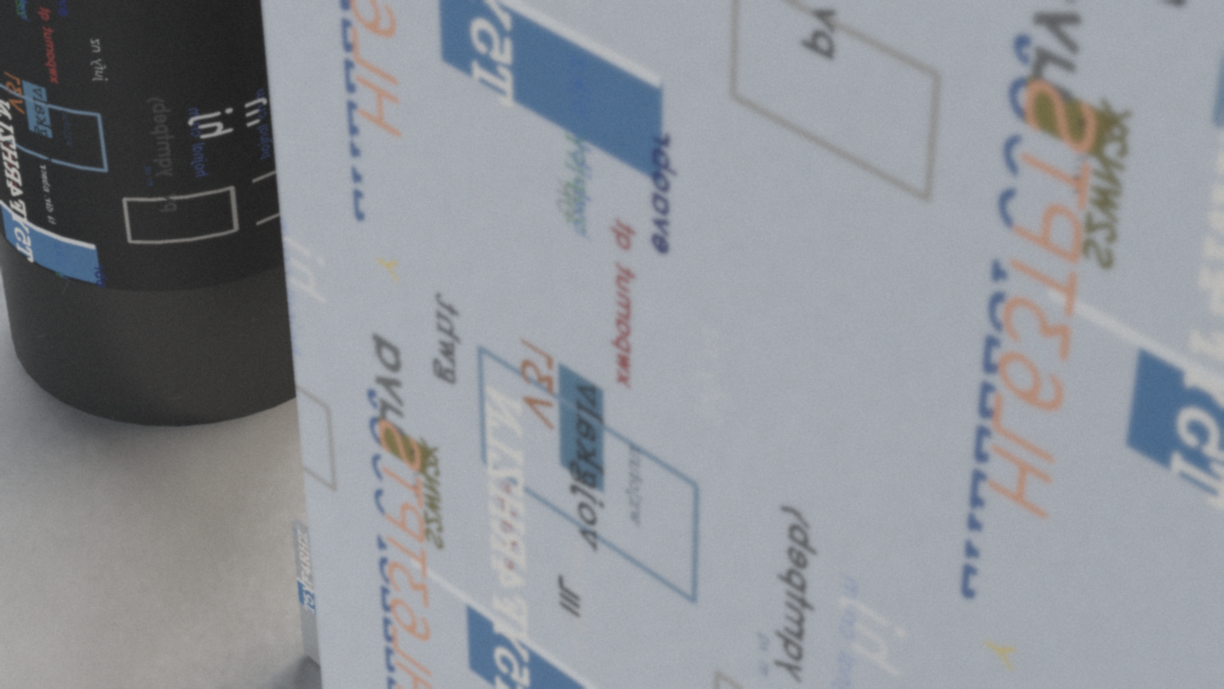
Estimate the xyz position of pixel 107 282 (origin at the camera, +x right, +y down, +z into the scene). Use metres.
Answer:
(-0.115, -0.014, 0.670)

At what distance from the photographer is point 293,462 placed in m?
0.685

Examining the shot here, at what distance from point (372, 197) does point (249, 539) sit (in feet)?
0.900

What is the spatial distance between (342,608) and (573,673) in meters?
0.056

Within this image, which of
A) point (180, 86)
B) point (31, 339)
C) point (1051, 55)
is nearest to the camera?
point (1051, 55)

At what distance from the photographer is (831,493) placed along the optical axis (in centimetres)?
35.7

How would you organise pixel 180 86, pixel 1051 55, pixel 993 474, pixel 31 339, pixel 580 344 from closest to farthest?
pixel 1051 55
pixel 993 474
pixel 580 344
pixel 180 86
pixel 31 339

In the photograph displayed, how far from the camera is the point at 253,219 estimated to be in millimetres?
665

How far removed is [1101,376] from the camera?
1.027 feet

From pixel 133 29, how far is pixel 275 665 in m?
0.139

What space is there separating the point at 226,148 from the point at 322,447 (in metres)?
0.220

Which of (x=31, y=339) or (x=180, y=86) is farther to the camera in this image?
(x=31, y=339)

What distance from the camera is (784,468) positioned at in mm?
361

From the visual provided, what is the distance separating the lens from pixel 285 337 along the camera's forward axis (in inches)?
27.20

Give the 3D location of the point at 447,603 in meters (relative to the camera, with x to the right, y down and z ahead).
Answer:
(-0.024, 0.039, 0.438)

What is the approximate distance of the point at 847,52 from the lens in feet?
1.045

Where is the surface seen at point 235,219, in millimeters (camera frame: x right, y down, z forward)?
(-85, -28, 663)

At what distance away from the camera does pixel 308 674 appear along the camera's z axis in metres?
0.630

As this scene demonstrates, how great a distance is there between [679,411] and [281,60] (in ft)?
0.255

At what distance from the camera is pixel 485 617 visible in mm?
431

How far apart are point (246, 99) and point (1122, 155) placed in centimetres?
37.6

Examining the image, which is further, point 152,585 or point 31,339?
point 31,339
